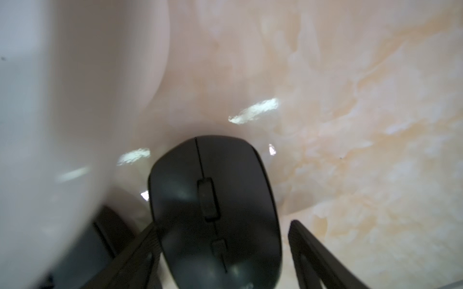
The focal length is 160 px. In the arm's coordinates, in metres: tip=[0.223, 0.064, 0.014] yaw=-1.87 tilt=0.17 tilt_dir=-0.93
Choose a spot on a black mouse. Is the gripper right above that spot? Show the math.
Black mouse: pixel (213, 203)
Going straight down, the gripper lands at: (228, 232)
Offset right in the picture ≈ -0.008 m
Offset up in the picture ≈ 0.034 m
Picture right, in the arm's axes = (cos(yaw), sin(yaw)) = (cos(-1.87), sin(-1.87)) = (-0.295, -0.956)
Picture up, in the arm's axes = (-sin(yaw), cos(yaw)) = (0.956, -0.295)
Move = offset right · picture right + offset up · picture up = -0.008 · (-0.295, -0.956) + 0.034 · (0.956, -0.295) = (0.035, -0.002) m
Target = tip + move = (0.223, 0.064) + (0.035, -0.002) = (0.258, 0.062) m
Length of the move = √(0.035² + (-0.002)²) = 0.035 m
Lined up (within 0.02 m)? 0.035 ≥ 0.02, so no
